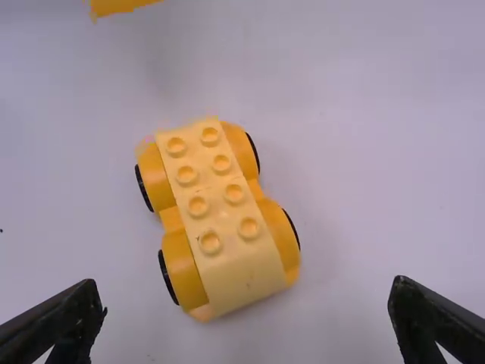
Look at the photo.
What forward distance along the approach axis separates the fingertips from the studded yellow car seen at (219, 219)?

roughly 3.3cm

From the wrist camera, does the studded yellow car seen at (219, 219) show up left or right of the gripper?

left

